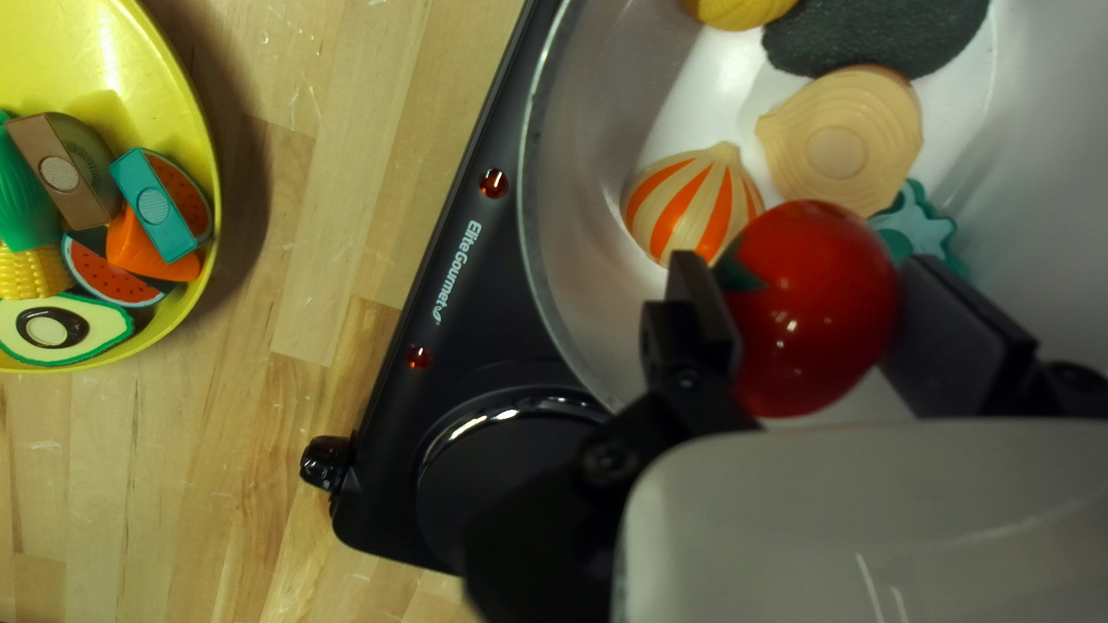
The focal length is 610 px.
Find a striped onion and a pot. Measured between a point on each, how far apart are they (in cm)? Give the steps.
Striped onion: at (687, 214), depth ≈ 21.1 cm
Pot: at (583, 266), depth ≈ 19.6 cm
Offset in the image plane ≈ 4.1 cm
Depth offset = 21.1 - 19.6 = 1.5 cm
Straight-line distance = sqrt(offset in the image plane^2 + depth offset^2) = sqrt(4.1^2 + 1.5^2) = 4.4 cm
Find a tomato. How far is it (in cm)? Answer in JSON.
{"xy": [813, 306], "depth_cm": 13.9}
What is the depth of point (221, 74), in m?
0.283
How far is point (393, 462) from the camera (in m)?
0.332
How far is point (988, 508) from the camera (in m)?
0.067
